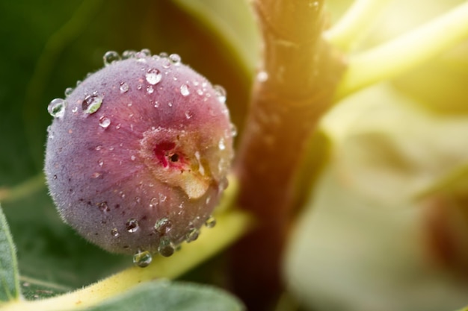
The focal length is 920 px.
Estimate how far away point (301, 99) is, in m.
0.23
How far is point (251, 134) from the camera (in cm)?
25.1
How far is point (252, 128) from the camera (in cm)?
24.9
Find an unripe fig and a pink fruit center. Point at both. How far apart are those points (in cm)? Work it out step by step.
Unripe fig: pixel (139, 154), depth ≈ 18.1 cm
Pink fruit center: pixel (167, 154), depth ≈ 18.4 cm
Gap in the image plane ≈ 0.5 cm
Depth gap = 18.4 - 18.1 = 0.3 cm
Straight-line distance = √(gap in the image plane² + depth gap²) = √(0.5² + 0.3²) = 0.6 cm
